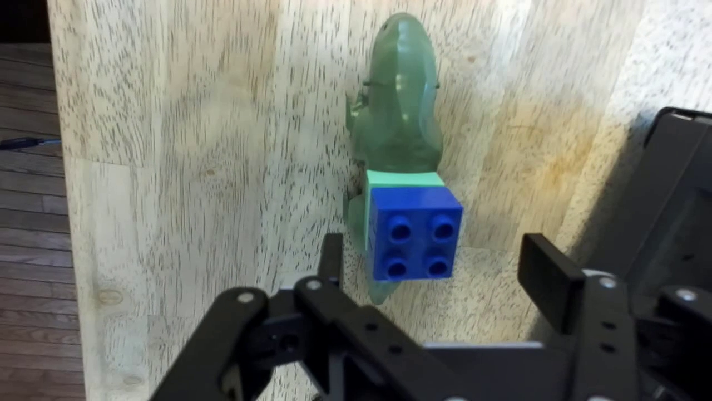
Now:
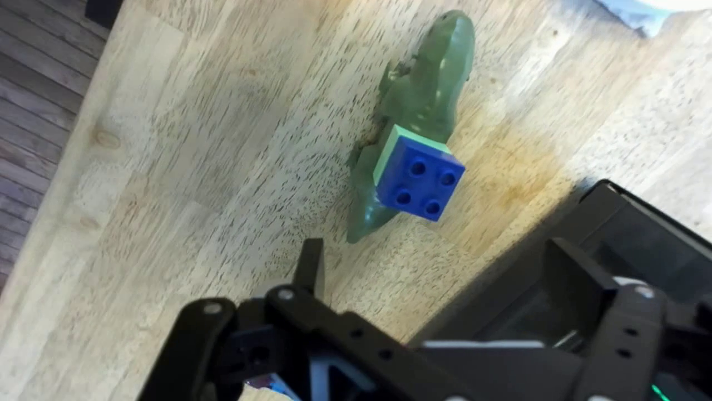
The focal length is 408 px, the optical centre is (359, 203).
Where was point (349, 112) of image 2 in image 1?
[328, 167]
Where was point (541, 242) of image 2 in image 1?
[617, 213]
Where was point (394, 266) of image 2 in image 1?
[456, 302]
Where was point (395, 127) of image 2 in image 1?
[368, 175]
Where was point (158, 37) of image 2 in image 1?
[107, 181]
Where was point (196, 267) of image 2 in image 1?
hidden
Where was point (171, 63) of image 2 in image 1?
[130, 200]
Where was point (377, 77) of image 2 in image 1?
[341, 117]
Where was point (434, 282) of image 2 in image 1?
[510, 300]
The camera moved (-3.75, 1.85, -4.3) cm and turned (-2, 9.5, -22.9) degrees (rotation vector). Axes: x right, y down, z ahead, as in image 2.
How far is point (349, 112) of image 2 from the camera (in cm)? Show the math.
In image 1: (328, 167)
Lens distortion: small
With the camera's turn undone = (328, 167) rotated by (2, -9.5, 22.9) degrees = (280, 129)
Parallax in x = 280 - 349 = -69 px
Pixels from centre = 280 - 359 = -79 px
Depth = (focal length * move right - pixels from centre * move ahead) / parallax = (408 * (-3.75) - (-79) * (-4.3)) / (-69) = (-1530 - 339.7) / (-69) = -1869.7 / (-69) = 27.1 cm
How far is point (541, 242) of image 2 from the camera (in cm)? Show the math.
In image 1: (617, 213)
Lens distortion: small
With the camera's turn undone = (617, 213) rotated by (2, -9.5, 22.9) degrees = (512, 277)
Parallax in y = 277 - 242 = 35 px
Pixels from centre = 277 - 203 = 74 px
Depth = (focal length * move down - pixels from centre * move ahead) / parallax = (408 * 1.85 - 74 * (-4.3)) / 35 = (754.8 - (-318.2)) / 35 = 1073 / 35 = 30.7 cm
